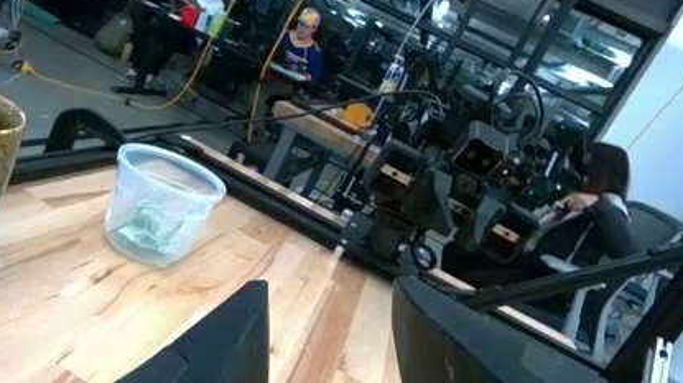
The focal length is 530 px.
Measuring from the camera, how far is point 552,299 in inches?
32.74

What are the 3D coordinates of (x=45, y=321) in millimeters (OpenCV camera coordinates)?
(-204, 90, 345)

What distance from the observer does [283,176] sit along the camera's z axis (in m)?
2.277

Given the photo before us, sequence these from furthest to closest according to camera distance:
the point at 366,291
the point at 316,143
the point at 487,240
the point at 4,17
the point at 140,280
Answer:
the point at 4,17 > the point at 316,143 > the point at 366,291 > the point at 487,240 > the point at 140,280

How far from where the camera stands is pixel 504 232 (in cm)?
60.7

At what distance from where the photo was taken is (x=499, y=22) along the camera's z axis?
4.422 m

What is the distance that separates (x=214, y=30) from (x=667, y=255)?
13.302 ft

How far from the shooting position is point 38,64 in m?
3.849

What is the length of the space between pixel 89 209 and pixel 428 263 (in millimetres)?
479

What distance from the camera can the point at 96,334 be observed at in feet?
1.179

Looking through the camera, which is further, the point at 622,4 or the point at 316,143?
the point at 622,4

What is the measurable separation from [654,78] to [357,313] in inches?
158.97

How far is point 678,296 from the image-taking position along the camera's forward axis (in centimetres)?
71.9

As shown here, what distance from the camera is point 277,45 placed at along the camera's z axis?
3979mm

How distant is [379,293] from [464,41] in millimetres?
4092

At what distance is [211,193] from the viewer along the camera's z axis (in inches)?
20.25

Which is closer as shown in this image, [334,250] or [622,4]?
[334,250]

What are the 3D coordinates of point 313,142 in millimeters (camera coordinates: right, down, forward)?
(-120, -201, 2197)

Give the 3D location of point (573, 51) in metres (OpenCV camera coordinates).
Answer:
(1.788, -1.084, 4.363)

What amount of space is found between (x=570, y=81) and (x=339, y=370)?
14.386 ft

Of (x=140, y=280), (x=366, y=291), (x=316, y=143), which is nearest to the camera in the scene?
(x=140, y=280)

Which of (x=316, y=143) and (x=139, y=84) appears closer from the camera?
(x=316, y=143)

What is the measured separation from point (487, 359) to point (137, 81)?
4998 millimetres
